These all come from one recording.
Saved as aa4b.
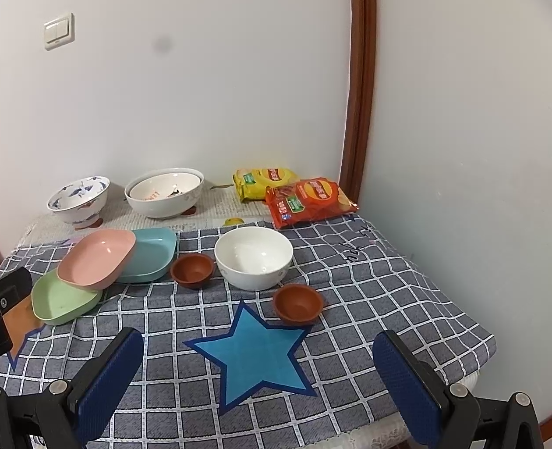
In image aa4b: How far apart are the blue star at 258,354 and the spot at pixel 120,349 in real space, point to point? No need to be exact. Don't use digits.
eleven inches
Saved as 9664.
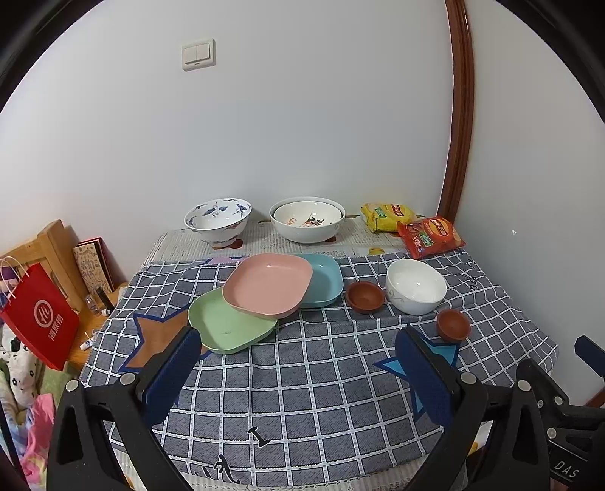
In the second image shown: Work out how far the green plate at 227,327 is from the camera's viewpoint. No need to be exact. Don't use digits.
fifteen inches
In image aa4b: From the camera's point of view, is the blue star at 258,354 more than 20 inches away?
no
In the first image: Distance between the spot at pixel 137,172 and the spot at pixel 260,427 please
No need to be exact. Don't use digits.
twenty-seven inches
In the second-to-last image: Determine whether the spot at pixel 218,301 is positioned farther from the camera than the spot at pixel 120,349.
yes
